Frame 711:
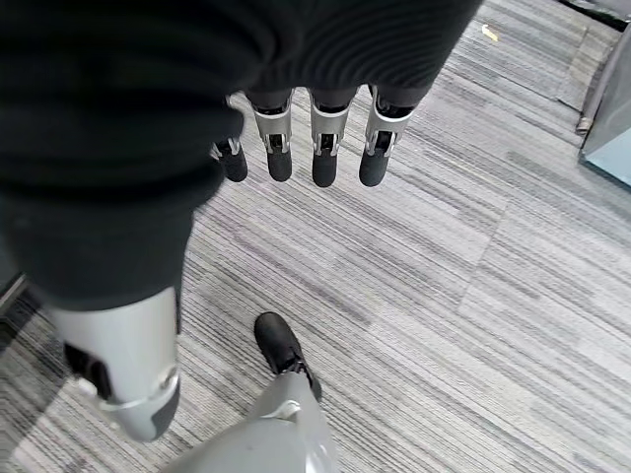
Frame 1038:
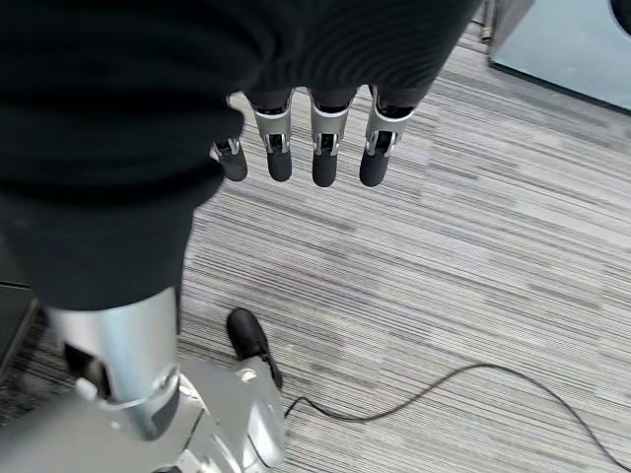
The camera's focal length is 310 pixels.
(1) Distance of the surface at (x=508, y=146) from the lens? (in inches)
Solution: approximately 30.6 inches
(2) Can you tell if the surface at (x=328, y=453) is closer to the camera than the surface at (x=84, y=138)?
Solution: no
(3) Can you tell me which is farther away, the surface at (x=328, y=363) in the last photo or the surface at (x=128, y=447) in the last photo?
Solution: the surface at (x=328, y=363) in the last photo
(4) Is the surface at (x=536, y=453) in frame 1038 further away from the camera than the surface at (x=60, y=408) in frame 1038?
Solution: yes
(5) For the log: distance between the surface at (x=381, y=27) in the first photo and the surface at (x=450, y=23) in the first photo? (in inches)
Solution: approximately 0.6 inches
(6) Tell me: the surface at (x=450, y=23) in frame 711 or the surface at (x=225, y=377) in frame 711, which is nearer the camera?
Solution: the surface at (x=450, y=23) in frame 711
